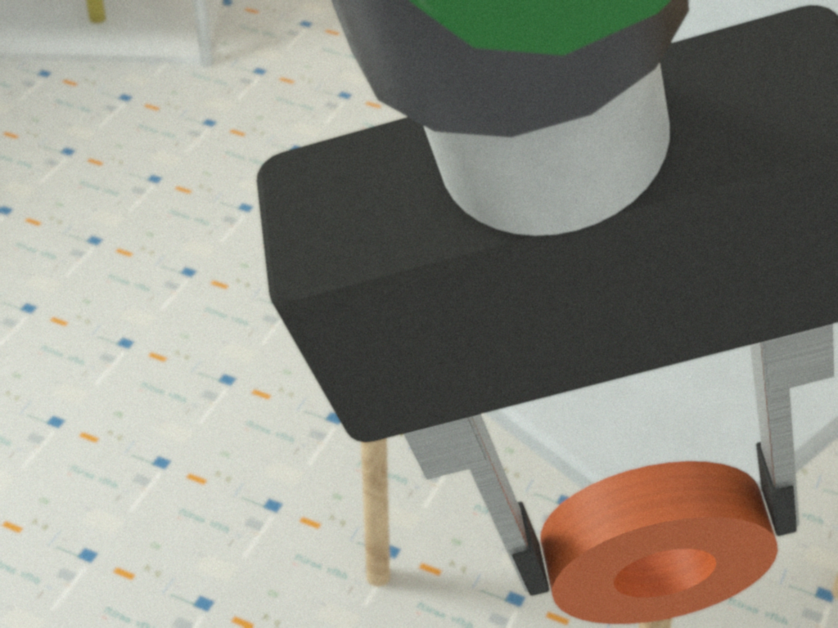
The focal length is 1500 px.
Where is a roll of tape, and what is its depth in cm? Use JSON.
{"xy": [651, 525], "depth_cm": 43.4}
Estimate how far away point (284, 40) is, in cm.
256.6
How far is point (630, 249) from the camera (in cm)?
30.5
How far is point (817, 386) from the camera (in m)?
1.334
